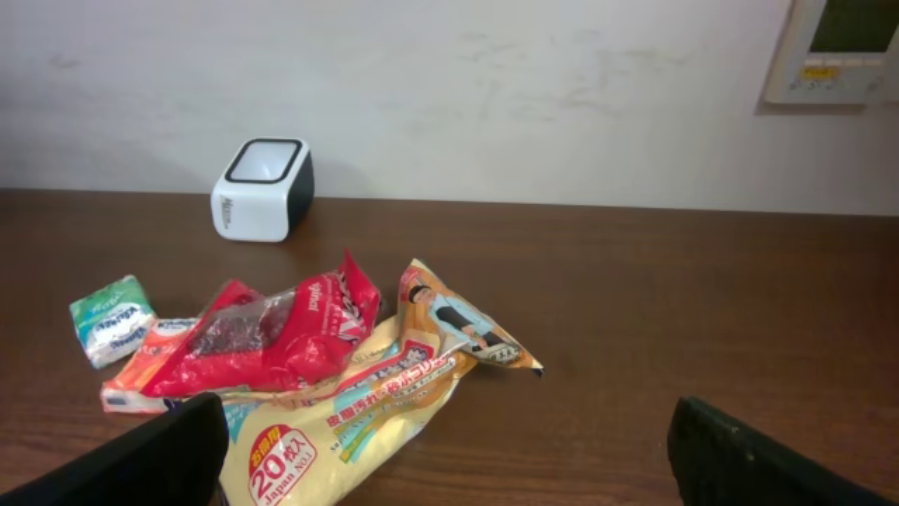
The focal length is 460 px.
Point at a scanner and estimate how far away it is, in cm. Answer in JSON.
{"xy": [263, 190], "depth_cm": 49.7}
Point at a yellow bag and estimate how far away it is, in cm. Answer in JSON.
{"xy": [367, 408], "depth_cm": 25.2}
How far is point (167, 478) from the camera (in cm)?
7.7
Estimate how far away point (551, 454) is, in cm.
28.3
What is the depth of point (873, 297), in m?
0.43
